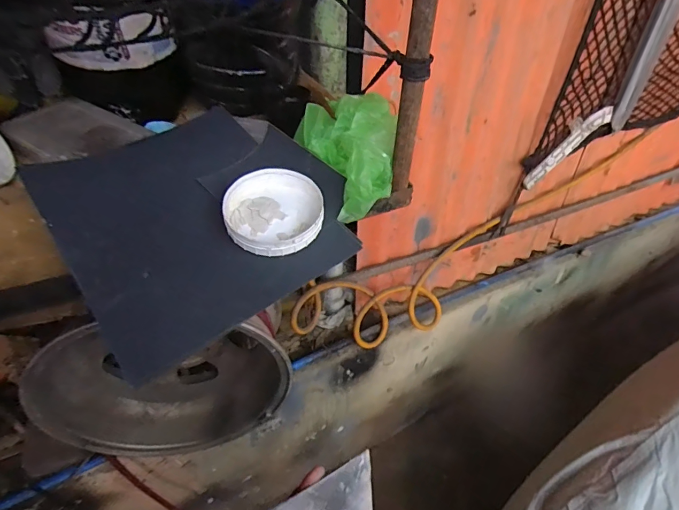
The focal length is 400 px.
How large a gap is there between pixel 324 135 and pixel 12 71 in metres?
0.409

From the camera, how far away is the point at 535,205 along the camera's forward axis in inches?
44.67

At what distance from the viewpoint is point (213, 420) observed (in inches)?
30.38

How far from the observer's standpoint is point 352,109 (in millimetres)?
444

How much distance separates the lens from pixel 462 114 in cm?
85.5

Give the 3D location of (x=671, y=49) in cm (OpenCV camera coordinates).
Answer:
(80.0, -49.4, 98.4)

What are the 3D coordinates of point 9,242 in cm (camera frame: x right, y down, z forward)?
(-33.5, -1.2, 40.6)

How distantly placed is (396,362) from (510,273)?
1.411 feet

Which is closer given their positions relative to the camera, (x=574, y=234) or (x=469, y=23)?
(x=469, y=23)

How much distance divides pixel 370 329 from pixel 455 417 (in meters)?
0.753

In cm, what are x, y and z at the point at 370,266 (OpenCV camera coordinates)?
(7.7, 3.0, 99.0)

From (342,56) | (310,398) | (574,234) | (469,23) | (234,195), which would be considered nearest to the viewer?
(234,195)

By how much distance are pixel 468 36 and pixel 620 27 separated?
38.4 cm

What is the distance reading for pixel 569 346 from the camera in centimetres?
162.1

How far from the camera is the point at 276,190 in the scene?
1.389 feet

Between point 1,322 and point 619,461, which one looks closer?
point 1,322

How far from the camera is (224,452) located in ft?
3.452

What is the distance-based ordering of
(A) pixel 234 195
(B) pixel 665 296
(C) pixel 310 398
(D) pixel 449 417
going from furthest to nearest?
(B) pixel 665 296
(D) pixel 449 417
(C) pixel 310 398
(A) pixel 234 195

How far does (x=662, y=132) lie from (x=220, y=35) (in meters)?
1.260

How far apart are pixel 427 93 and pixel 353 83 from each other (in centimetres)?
16.0

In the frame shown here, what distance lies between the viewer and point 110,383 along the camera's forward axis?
710 millimetres

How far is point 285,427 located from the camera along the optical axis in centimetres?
111.4

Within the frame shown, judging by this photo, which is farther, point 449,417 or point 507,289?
point 449,417
